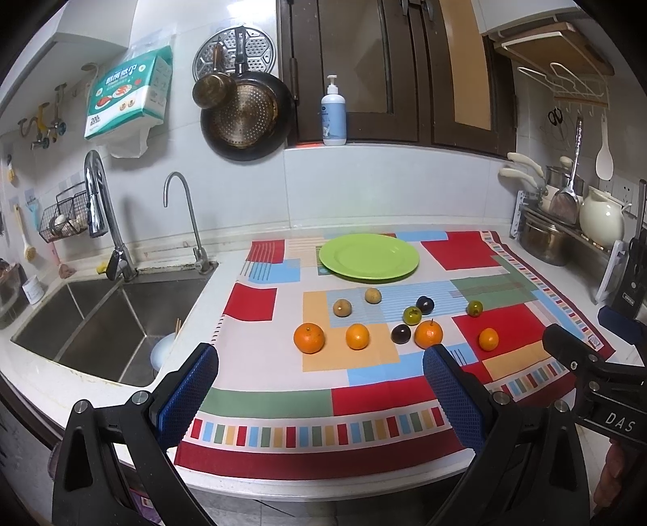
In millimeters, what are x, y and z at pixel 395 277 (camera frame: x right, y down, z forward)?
(137, 6, 443)

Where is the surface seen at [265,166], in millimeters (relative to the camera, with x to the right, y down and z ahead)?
(-134, -260, 549)

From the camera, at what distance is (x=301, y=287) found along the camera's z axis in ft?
1.513

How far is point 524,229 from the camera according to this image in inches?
22.09

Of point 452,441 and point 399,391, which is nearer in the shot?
point 452,441

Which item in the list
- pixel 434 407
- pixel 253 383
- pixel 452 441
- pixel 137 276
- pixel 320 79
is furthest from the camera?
pixel 137 276

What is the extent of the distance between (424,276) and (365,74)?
1.802ft

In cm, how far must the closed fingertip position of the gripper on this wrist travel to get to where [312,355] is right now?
20.0

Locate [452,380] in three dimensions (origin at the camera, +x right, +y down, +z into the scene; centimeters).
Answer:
(5.0, 4.0, 7.8)

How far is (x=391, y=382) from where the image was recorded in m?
0.269

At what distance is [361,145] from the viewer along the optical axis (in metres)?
0.545

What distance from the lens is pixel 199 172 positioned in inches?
21.23

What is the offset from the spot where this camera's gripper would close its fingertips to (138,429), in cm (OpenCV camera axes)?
(-5.3, 1.1, -8.3)

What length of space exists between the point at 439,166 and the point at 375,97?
0.255m

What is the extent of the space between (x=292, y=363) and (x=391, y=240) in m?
0.403

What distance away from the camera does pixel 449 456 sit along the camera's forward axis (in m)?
0.172

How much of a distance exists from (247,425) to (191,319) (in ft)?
0.770

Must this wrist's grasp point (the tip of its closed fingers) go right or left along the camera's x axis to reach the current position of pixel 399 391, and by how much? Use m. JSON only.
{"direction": "right", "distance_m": 0.092}

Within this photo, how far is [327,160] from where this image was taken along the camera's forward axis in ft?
1.805

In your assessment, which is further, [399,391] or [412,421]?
[399,391]

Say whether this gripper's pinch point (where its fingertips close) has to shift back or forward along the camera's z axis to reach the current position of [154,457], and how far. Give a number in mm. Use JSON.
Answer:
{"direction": "back", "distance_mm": 91}

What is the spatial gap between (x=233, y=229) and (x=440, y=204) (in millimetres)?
572

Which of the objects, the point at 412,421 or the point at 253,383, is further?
the point at 253,383

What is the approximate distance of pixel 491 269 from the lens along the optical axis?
47.8 cm

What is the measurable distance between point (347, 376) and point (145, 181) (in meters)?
0.691

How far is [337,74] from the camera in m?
0.501

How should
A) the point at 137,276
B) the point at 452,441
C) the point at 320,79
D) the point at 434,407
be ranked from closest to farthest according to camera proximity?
the point at 452,441
the point at 434,407
the point at 320,79
the point at 137,276
